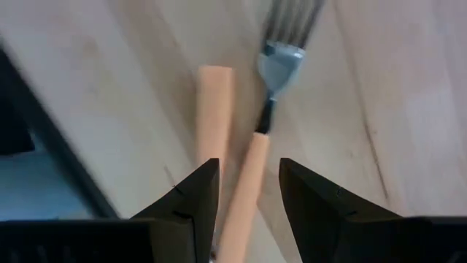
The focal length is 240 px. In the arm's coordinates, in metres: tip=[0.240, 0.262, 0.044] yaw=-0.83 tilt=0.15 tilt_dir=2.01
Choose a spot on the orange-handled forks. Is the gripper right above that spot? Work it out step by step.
Orange-handled forks: pixel (248, 182)
Spot straight below the gripper: (260, 141)
Error right in the picture ≈ -0.006 m
Error up in the picture ≈ -0.027 m
Picture right, in the arm's axes = (cos(yaw), sin(yaw)) = (cos(-0.83), sin(-0.83)) = (0.675, -0.738)
Picture up, in the arm's axes = (-sin(yaw), cos(yaw)) = (0.738, 0.675)
Move = error right × picture right + error up × picture up = -0.006 × (0.675, -0.738) + (-0.027) × (0.738, 0.675) = (-0.024, -0.014) m
New position = tip + move = (0.240, 0.262) + (-0.024, -0.014) = (0.216, 0.248) m
Length of the move = √((-0.024)² + (-0.014)²) = 0.028 m
Lined up (within 0.02 m)? 0.028 ≥ 0.02, so no
